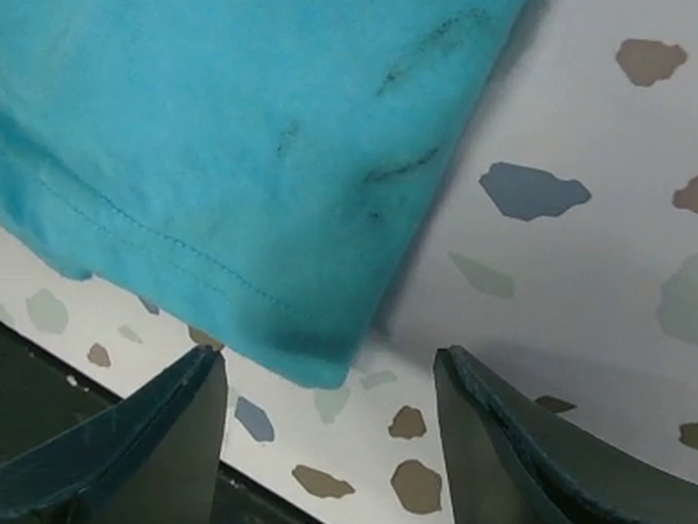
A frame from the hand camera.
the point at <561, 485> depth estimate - 7.6 cm
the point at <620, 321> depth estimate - 13.6 cm
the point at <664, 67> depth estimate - 11.3 cm
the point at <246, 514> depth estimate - 21.8 cm
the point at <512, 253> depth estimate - 13.9 cm
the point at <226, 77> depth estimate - 14.3 cm
